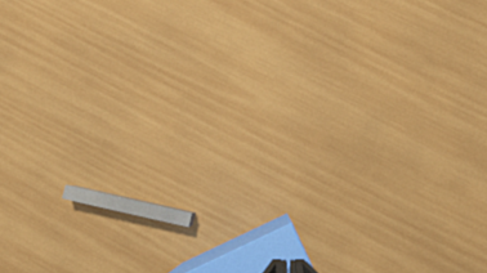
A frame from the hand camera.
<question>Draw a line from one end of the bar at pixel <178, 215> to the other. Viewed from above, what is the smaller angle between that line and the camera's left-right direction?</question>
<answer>13°</answer>
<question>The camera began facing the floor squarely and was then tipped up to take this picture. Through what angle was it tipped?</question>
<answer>10°</answer>
